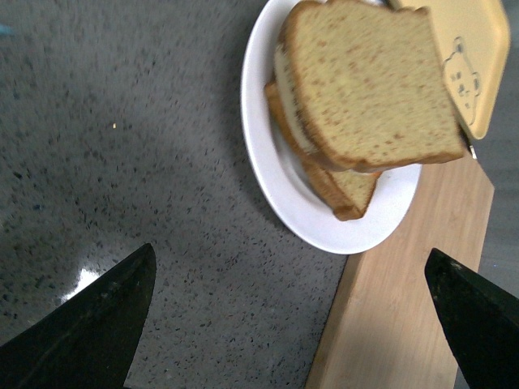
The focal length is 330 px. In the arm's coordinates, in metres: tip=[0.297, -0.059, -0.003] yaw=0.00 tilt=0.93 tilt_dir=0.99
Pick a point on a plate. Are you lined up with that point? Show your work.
Plate: pixel (279, 190)
Where the gripper would land if it went straight down: (166, 259)
Gap right in the image ≈ 0.054 m
Gap up in the image ≈ 0.043 m
Image right, in the arm's axes = (cos(yaw), sin(yaw)) = (cos(0.00), sin(0.00)) = (1.000, 0.000)
Image up, in the arm's axes = (-sin(yaw), cos(yaw)) = (0.000, 1.000)
Move = gap right · image right + gap up · image up = 0.054 · (1.000, 0.000) + 0.043 · (0.000, 1.000) = (0.054, 0.043) m
Goal = tip + move = (0.297, -0.059) + (0.054, 0.043) = (0.351, -0.016) m
Distance to move = √(0.054² + 0.043²) = 0.069 m
Lined up (within 0.02 m)? 0.069 ≥ 0.02, so no
